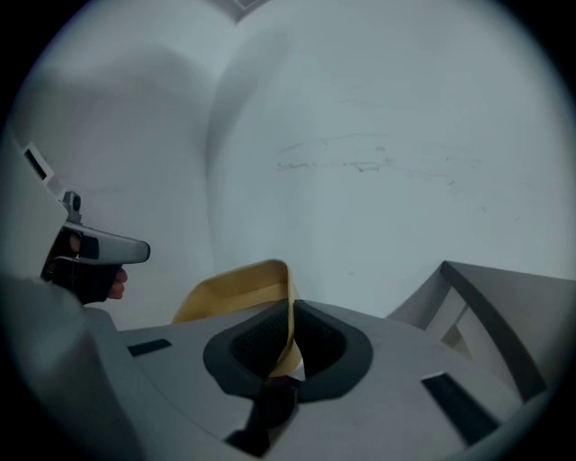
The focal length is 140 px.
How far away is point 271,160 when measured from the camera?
0.798ft

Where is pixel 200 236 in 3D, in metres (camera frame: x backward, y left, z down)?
(-0.385, 0.279, 0.020)

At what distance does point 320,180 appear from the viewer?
21.4cm

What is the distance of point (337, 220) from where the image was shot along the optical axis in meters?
0.22

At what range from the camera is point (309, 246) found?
253mm

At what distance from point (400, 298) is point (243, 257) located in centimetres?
36.6

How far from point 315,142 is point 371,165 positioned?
0.10m

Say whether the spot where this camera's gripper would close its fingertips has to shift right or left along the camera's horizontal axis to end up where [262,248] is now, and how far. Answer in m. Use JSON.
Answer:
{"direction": "left", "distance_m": 0.053}

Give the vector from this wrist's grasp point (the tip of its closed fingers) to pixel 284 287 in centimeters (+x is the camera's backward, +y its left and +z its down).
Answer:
(-4.4, -0.2, 1.4)

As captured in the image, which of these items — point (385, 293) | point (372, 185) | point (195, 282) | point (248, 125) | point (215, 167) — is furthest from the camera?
point (195, 282)

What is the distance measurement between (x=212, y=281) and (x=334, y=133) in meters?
0.28

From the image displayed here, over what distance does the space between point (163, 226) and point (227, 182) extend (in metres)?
0.23

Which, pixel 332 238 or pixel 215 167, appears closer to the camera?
pixel 332 238

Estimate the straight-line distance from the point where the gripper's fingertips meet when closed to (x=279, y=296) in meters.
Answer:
0.05

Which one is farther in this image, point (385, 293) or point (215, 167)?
point (215, 167)

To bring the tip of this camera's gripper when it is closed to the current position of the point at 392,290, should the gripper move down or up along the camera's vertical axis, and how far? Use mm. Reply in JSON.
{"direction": "down", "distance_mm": 58}

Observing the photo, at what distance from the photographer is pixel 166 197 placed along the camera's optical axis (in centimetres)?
30.3

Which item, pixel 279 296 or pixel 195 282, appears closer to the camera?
pixel 279 296

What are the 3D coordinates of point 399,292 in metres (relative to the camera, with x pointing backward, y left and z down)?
(-0.197, -0.203, 0.114)

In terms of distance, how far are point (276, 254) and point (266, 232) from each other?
0.05 m

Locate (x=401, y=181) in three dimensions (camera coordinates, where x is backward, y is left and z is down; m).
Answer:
(-0.159, -0.166, -0.071)

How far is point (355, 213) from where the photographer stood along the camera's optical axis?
0.20m

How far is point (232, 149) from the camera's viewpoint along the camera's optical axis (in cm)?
27.9

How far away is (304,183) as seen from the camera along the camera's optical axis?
22.7 centimetres

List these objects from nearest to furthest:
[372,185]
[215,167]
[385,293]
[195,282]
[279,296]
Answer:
[279,296] < [372,185] < [385,293] < [215,167] < [195,282]

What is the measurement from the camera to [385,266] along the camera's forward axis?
0.654 feet

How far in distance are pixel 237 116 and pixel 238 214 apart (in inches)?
9.33
